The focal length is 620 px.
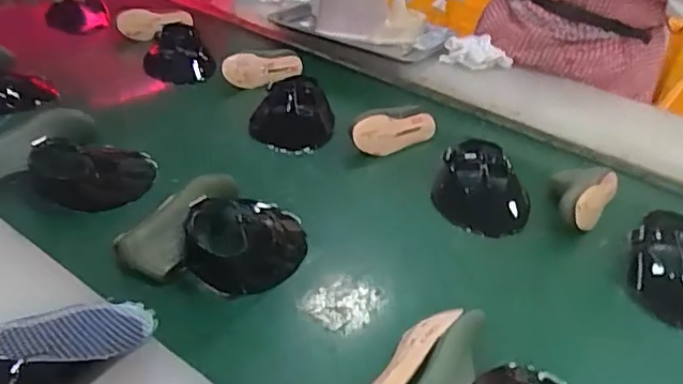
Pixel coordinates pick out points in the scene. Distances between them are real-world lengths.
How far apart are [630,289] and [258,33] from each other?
1.153m

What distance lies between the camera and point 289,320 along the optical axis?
0.704 metres

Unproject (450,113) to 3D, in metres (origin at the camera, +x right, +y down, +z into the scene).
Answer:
(0.223, -0.161, 1.275)

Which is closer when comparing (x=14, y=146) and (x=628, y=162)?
(x=14, y=146)

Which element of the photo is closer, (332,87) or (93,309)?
(93,309)

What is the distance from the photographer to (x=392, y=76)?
136.7 cm

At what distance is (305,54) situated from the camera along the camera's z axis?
148.7 centimetres

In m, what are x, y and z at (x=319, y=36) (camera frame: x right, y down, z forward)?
(-0.052, -0.365, 1.448)

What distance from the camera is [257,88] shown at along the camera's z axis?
122.3cm

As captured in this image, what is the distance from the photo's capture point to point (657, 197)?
1.037 metres

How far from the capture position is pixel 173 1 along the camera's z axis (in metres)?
1.755

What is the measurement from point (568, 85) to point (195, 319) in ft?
3.185

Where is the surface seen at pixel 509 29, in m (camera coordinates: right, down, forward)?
(0.363, -0.354, 1.349)

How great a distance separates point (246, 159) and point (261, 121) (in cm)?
9.2

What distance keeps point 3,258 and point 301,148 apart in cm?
50.7

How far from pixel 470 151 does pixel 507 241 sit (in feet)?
0.539

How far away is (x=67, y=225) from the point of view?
813mm

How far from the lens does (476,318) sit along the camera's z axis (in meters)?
0.656

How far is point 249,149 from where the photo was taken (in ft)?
3.402

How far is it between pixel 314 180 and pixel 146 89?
692 mm

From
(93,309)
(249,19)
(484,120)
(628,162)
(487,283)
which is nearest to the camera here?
(93,309)

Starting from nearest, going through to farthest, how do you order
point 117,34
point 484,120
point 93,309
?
point 93,309, point 484,120, point 117,34
